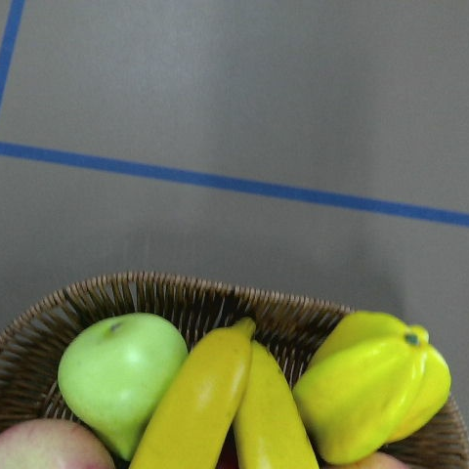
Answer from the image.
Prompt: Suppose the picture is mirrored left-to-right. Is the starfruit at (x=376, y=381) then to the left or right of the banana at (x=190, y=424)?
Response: left

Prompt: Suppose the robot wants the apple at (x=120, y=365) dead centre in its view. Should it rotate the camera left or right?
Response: left

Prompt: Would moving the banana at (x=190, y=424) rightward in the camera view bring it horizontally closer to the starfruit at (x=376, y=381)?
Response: yes

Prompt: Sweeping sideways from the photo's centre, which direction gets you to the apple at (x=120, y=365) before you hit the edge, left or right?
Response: left

